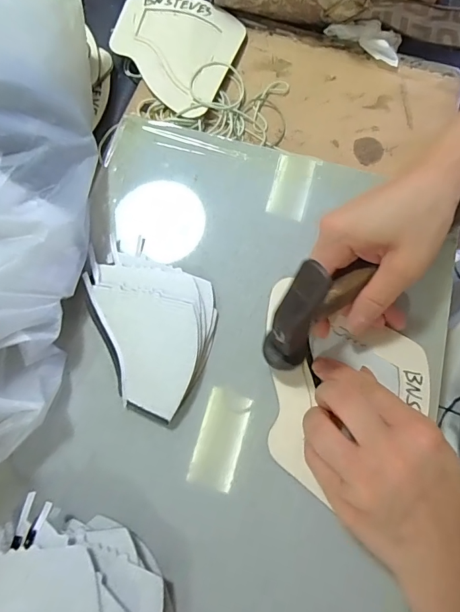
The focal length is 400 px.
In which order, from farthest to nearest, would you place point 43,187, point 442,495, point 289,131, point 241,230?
point 289,131
point 241,230
point 43,187
point 442,495

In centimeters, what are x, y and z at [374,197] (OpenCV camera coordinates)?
(9.0, -6.8, 23.7)

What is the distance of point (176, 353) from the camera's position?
27.5 cm

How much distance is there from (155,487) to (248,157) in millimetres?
245

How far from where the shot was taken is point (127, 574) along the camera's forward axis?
10.02 inches

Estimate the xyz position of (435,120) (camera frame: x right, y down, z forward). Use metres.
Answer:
(0.186, -0.169, 0.332)

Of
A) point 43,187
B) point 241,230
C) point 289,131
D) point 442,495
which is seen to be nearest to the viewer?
point 442,495

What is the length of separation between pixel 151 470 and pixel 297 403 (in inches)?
4.10

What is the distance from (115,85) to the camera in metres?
0.38

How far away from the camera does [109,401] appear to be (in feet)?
0.95

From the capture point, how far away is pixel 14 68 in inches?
10.08

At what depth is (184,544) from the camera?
0.28m

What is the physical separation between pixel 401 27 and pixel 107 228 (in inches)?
13.15

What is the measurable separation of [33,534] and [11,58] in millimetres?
286

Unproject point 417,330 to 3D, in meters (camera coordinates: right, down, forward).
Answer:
(0.137, 0.017, 0.284)

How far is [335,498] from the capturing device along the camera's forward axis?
230 mm

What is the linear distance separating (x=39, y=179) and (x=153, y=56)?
0.17 metres

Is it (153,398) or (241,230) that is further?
(241,230)

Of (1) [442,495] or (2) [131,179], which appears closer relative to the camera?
(1) [442,495]

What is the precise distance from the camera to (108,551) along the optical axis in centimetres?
25.9

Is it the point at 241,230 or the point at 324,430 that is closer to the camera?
the point at 324,430

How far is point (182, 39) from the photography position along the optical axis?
35.7cm

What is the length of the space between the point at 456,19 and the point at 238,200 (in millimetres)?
298
